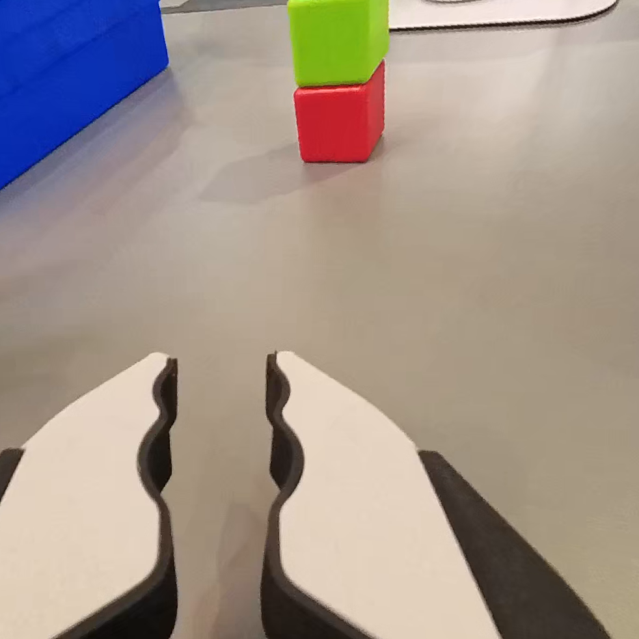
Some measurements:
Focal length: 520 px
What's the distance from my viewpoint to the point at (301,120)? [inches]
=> 12.8
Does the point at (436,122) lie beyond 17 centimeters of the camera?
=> Yep
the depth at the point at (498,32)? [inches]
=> 17.9
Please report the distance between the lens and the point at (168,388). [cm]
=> 11.4
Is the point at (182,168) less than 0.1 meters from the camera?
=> Nope
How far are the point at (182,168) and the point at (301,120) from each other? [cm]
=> 9.2
